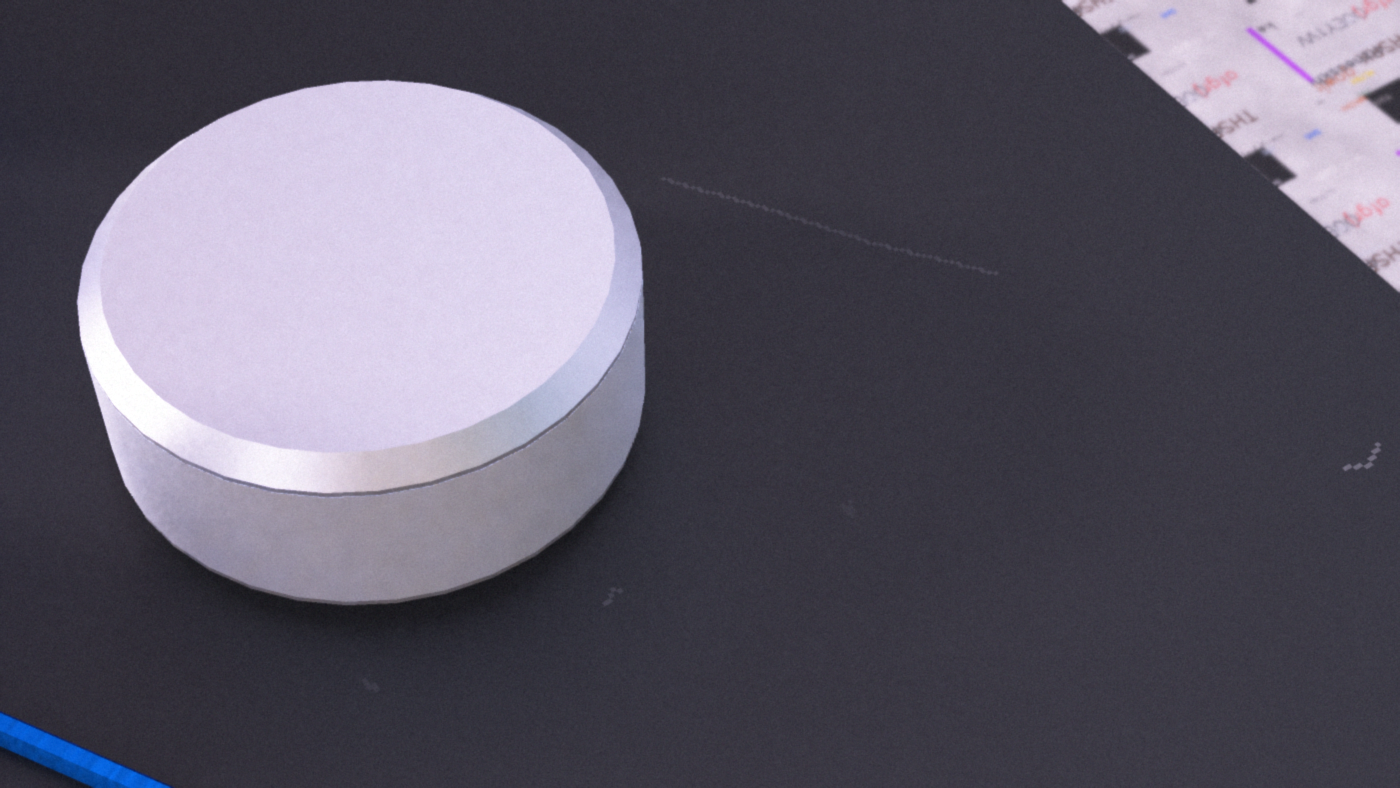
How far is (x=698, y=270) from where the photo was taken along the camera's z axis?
40.7 centimetres

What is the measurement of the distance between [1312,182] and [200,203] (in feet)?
4.934

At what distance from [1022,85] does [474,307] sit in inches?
5.18

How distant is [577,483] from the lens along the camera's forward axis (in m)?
0.360

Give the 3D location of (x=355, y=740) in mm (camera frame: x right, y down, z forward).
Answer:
(-50, 50, 346)

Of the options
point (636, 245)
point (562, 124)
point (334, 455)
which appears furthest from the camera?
point (562, 124)

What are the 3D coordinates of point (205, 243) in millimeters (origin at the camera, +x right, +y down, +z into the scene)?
(-75, -23, 362)

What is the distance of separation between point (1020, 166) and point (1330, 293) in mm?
58

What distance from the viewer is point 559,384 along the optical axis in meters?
0.346

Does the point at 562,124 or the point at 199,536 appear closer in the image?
the point at 199,536

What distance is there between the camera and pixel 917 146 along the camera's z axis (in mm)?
427

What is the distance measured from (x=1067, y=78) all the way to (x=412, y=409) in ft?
0.516

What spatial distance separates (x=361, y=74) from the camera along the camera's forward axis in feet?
1.439

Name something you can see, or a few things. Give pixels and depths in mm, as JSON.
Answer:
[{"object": "can", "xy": [367, 340], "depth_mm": 350}]

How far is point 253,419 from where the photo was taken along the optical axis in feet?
1.115

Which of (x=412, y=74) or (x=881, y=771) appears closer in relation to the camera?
(x=881, y=771)

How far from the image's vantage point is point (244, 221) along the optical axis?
365 mm

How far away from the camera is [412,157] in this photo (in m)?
0.374
